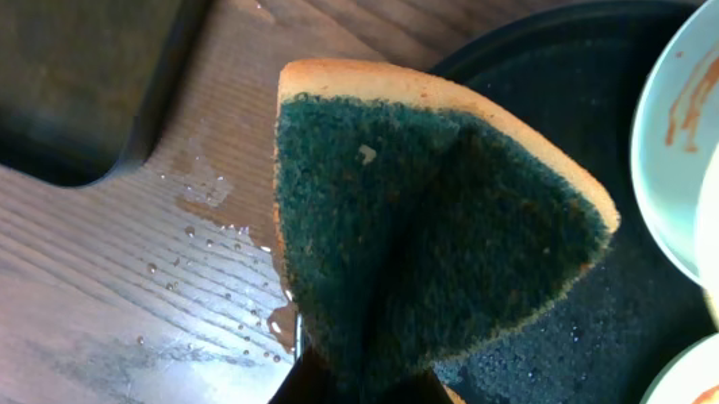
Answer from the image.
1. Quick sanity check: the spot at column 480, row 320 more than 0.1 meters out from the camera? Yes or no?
no
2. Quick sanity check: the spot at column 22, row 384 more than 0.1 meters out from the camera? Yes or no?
yes
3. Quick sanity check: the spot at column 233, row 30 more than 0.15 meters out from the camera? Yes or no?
yes
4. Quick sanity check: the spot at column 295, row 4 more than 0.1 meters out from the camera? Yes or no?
yes
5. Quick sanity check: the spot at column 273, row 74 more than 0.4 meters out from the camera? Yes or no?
no
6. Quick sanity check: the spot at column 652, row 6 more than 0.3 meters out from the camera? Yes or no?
no
